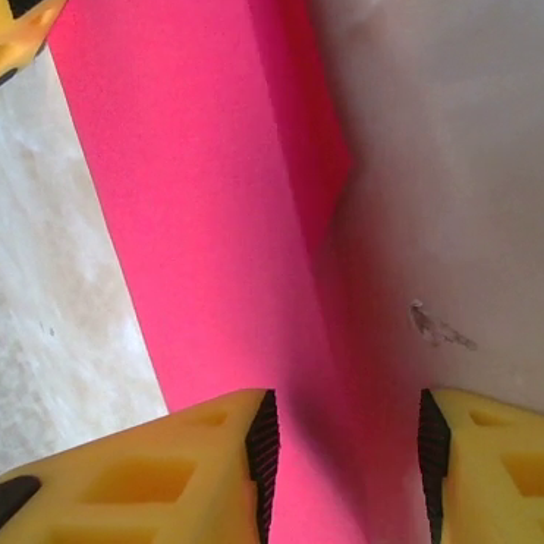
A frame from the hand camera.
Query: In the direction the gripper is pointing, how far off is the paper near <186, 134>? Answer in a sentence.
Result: Measured along the approach axis, the fingertips are short of the paper near <186, 134> by 3.8 centimeters.
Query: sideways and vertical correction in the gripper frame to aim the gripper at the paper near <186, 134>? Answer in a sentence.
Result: The sideways and vertical offset from the gripper's axis to the paper near <186, 134> is 3.2 centimeters to the left and 3.5 centimeters up.
